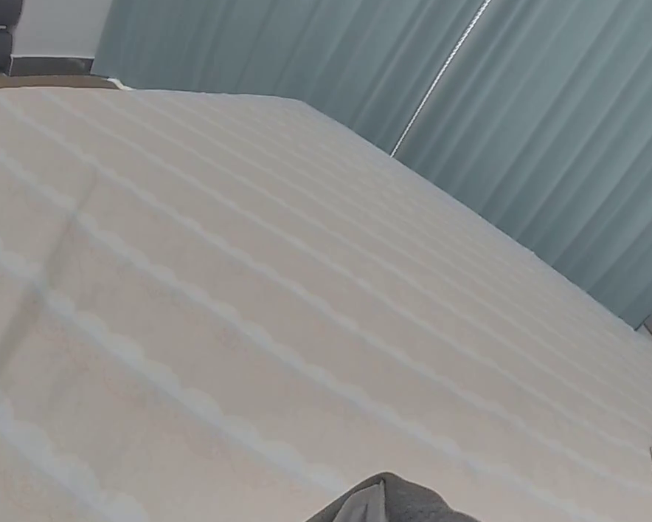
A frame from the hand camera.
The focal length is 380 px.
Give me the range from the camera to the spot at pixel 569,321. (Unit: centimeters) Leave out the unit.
69.4

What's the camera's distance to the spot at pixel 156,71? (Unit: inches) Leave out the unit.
66.8

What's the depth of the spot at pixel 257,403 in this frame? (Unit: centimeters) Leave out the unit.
23.2

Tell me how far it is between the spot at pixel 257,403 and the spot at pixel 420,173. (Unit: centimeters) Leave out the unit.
134.9

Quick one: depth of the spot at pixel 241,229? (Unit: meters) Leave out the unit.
0.396

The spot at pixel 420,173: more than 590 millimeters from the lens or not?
Yes.

